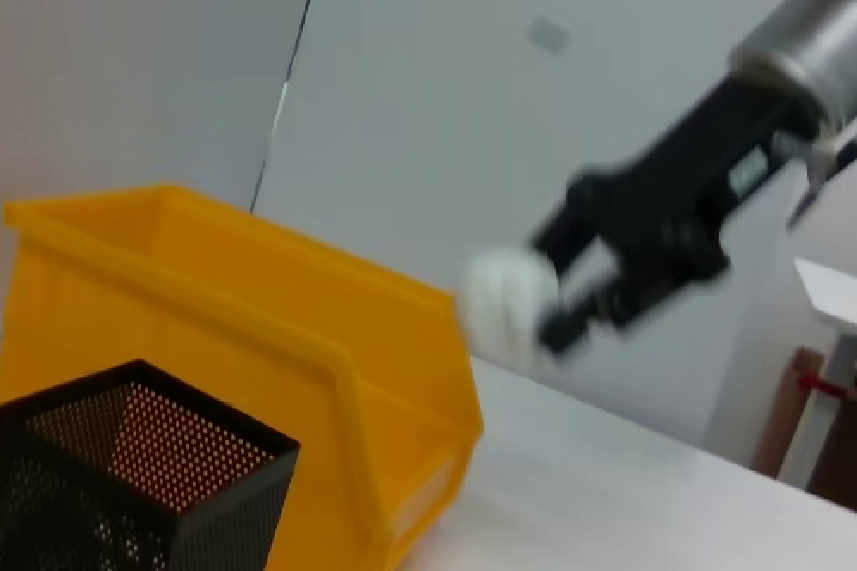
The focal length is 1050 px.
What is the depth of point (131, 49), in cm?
63.9
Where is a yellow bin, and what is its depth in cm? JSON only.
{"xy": [341, 351], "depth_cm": 40.7}
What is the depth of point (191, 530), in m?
0.291
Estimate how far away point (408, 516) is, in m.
0.452
